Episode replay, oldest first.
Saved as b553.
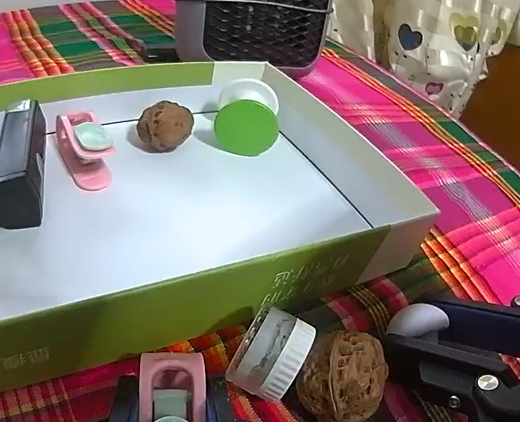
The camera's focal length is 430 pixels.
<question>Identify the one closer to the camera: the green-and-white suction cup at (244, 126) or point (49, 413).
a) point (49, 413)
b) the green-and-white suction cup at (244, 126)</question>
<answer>a</answer>
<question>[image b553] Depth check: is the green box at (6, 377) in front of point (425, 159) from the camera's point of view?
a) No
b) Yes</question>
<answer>b</answer>
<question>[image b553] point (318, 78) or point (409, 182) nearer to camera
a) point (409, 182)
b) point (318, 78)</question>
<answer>a</answer>
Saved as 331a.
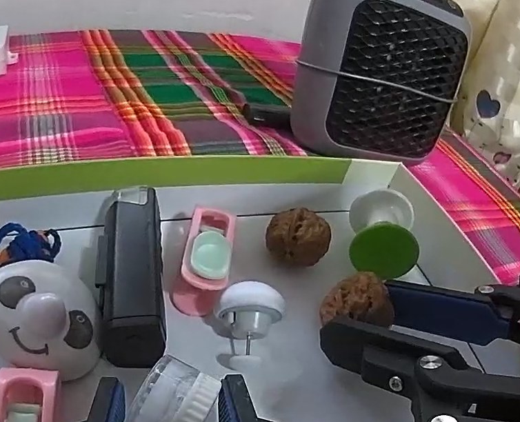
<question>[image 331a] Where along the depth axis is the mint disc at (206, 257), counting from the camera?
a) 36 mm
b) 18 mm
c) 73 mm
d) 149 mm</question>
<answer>d</answer>
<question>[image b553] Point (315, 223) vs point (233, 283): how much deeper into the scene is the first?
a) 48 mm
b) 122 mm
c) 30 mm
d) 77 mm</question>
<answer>d</answer>
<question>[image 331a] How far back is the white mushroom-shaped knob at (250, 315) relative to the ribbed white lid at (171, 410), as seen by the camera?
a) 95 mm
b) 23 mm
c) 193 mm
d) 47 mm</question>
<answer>d</answer>
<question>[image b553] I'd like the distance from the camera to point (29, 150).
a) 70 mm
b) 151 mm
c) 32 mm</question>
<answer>b</answer>
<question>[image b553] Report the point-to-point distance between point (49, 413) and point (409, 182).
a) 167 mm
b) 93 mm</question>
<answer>a</answer>
